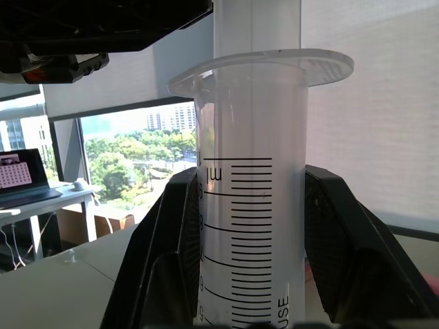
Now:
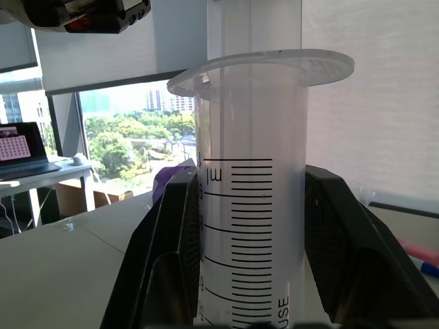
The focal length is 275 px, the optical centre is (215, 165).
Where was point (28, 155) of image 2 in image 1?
[29, 181]
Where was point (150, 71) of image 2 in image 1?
[151, 95]
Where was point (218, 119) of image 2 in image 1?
moved
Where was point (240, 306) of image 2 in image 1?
moved
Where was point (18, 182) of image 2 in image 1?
[19, 210]
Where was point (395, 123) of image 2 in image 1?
[392, 146]
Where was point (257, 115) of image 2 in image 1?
moved
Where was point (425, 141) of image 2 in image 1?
[423, 164]
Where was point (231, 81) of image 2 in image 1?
moved
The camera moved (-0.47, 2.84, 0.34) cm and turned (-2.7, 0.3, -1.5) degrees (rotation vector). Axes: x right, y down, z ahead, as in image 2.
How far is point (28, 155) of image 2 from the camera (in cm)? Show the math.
In image 1: (29, 181)
Lens distortion: small
With the camera's turn undone = (29, 181) rotated by (2.7, -0.3, 1.5) degrees = (27, 163)
Shift in y = 163 - 155 = 8 px, too small to triangulate
Depth by eye ≈ 88.9 cm
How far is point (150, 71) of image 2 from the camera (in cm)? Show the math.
In image 1: (151, 95)
Lens distortion: small
With the camera's turn undone = (151, 95) rotated by (2.7, -0.3, 1.5) degrees = (151, 79)
Shift in y = 79 - 71 = 8 px, too small to triangulate
Depth by eye ≈ 78.0 cm
